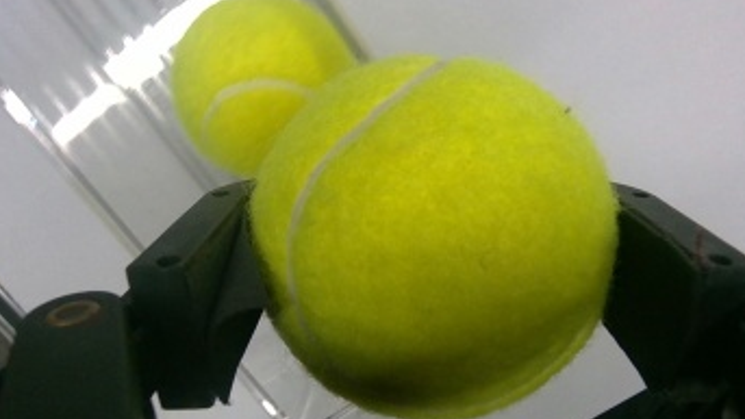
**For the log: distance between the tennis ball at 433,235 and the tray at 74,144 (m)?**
0.210 m

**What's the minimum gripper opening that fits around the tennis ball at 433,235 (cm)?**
6.7 cm

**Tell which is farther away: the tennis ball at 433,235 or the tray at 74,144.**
the tray

